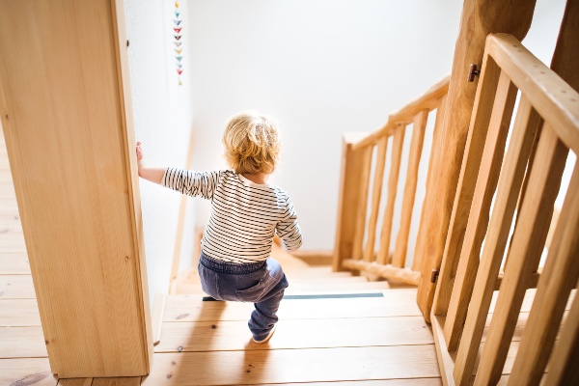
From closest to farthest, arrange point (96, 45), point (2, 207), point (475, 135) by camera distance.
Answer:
point (96, 45) → point (475, 135) → point (2, 207)

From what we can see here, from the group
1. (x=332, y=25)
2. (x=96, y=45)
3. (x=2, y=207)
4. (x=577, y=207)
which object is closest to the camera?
(x=577, y=207)

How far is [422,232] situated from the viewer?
1.96m

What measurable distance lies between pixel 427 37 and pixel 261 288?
9.71 ft

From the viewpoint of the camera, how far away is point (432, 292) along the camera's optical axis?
1716 millimetres

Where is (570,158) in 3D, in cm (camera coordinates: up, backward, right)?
(17, -224, 140)

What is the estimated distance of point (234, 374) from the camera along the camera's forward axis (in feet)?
4.93

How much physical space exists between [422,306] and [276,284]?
61 cm

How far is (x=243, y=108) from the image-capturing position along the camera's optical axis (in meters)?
3.88

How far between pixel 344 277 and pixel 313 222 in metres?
1.51

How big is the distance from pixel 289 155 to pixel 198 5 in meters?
1.47

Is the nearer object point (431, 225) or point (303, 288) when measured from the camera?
point (431, 225)

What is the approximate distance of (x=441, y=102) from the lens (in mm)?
1748

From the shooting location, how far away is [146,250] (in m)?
1.54

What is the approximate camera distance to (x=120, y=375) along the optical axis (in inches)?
57.6

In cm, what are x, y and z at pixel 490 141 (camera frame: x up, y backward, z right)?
(14, -123, 55)

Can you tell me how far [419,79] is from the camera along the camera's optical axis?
3.84m

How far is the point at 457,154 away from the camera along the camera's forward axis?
149cm

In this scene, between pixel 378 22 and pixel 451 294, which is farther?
pixel 378 22

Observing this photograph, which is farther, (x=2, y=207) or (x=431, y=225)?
(x=2, y=207)

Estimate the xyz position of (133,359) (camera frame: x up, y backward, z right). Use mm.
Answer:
(-530, -1439, -496)

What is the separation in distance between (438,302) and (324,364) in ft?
1.57

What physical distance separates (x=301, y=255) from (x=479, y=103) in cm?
322
